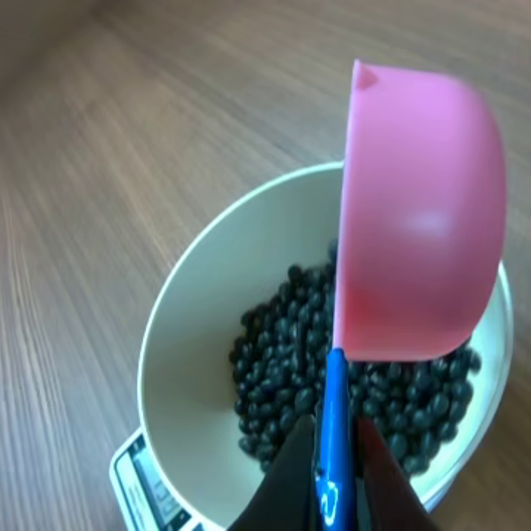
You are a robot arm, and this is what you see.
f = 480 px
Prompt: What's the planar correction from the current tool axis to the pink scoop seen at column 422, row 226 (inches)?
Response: right 0.7 in, up 1.5 in

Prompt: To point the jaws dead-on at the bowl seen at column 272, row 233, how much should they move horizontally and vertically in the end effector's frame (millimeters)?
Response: left 37 mm, down 23 mm

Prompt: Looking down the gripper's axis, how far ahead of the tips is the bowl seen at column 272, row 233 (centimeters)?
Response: about 17.4 cm

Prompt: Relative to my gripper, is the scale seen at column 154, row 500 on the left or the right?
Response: left

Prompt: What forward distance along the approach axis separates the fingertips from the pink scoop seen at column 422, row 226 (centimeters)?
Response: about 2.2 cm

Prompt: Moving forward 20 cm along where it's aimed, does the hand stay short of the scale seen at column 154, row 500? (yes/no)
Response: no

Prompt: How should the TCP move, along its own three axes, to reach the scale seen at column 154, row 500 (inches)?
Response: left 4.3 in, down 6.8 in, forward 4.9 in

